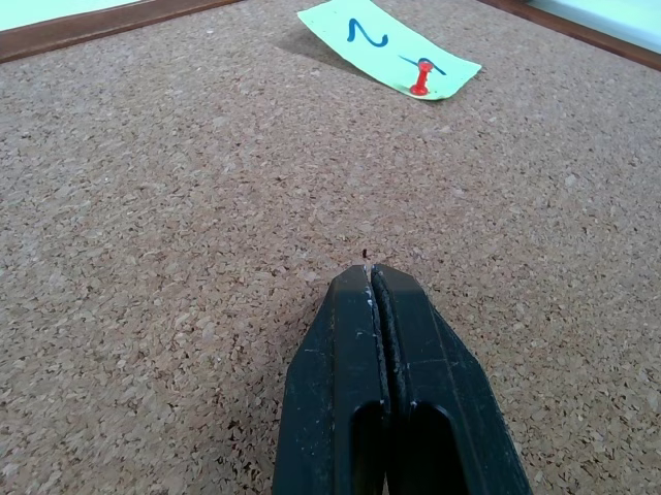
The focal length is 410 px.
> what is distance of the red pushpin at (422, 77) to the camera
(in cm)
17.8 centimeters
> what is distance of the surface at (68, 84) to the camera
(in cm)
14.9 centimeters
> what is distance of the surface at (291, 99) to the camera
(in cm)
15.9 centimeters
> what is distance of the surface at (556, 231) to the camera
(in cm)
13.0 centimeters
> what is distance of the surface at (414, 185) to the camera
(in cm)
13.6 centimeters
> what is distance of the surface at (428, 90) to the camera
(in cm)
17.3 centimeters
